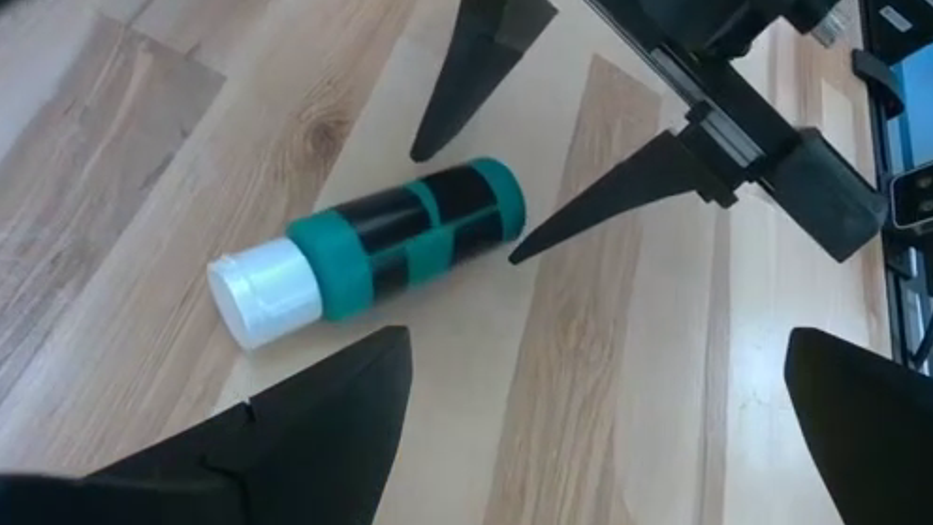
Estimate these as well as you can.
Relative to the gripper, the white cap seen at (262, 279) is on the left.
